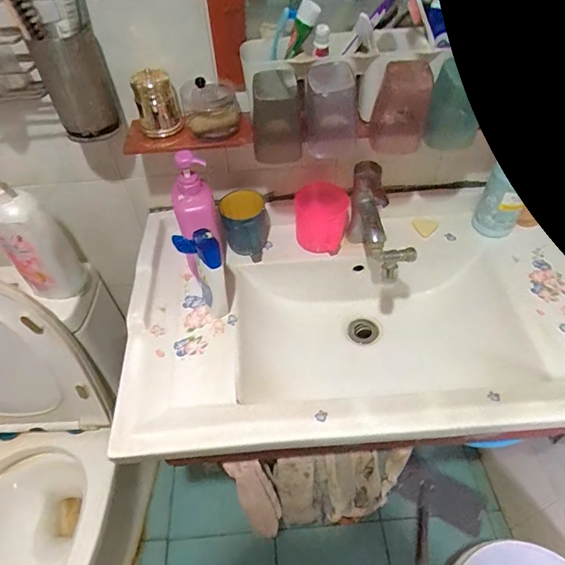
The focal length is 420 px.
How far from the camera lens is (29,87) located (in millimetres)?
622

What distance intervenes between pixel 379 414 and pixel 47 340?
1.941ft

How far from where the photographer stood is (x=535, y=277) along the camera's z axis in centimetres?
74.3

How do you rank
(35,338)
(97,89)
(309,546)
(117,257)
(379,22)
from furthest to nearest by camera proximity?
1. (309,546)
2. (117,257)
3. (35,338)
4. (97,89)
5. (379,22)

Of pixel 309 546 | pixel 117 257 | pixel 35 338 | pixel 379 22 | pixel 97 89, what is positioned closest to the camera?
pixel 379 22

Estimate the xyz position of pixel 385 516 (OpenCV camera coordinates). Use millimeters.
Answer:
(289, 652, 1181)

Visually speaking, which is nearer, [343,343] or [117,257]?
[343,343]

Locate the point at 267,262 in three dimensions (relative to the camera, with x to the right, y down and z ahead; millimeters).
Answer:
(-29, -39, 799)

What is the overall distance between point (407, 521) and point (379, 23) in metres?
1.18

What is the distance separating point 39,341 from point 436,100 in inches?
30.13

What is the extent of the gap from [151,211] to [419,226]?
0.53m

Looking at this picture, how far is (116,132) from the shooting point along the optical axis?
2.136ft

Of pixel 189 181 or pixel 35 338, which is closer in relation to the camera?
pixel 189 181

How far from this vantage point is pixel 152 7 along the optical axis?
597 millimetres

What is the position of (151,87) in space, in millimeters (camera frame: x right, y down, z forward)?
(-188, -279, 607)

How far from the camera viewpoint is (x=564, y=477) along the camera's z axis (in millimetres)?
883

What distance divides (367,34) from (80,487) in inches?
43.86

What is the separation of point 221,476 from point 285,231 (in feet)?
2.61

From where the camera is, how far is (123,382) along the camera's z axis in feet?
2.06

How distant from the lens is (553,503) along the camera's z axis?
90.2 cm

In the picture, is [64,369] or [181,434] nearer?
[181,434]

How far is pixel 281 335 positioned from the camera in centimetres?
83.1

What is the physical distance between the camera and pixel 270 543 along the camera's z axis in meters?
1.13
